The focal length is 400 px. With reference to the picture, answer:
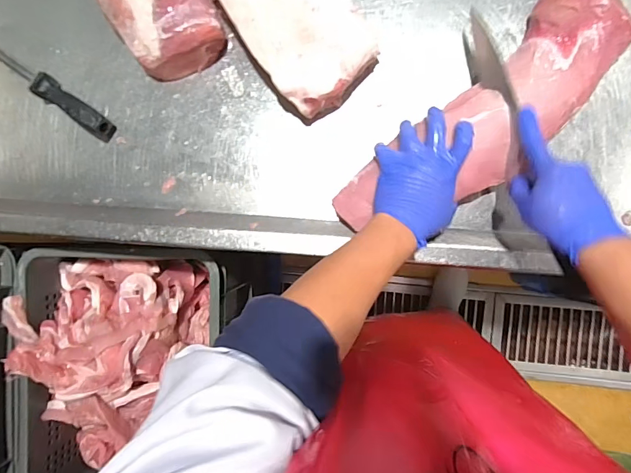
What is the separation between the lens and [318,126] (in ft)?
1.844

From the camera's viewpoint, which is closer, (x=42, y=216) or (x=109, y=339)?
(x=42, y=216)

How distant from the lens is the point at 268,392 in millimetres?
281

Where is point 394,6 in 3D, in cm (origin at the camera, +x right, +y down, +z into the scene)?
(10.7, -31.3, 55.7)

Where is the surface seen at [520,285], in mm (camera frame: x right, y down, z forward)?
(674, 163, 1341)

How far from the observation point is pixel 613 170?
0.538 metres

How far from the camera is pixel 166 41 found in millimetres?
519

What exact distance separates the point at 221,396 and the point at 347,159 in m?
0.382

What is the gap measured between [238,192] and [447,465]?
0.419 metres

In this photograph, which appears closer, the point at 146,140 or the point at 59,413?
the point at 146,140

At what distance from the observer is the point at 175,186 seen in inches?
22.27

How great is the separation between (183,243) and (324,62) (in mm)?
300

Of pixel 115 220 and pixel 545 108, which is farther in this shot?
pixel 115 220

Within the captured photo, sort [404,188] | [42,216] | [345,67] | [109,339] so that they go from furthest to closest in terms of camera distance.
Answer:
1. [109,339]
2. [42,216]
3. [345,67]
4. [404,188]

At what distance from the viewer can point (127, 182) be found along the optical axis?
22.51 inches

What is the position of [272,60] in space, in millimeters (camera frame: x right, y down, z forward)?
(-57, -223, 510)

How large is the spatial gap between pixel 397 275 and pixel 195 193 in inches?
36.35

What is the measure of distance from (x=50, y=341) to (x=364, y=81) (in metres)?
0.662

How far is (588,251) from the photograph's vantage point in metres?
0.387

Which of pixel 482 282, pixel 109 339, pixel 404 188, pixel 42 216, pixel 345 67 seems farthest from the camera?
pixel 482 282

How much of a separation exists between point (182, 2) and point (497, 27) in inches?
16.54

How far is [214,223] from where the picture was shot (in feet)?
1.791

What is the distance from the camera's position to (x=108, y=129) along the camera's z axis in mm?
565
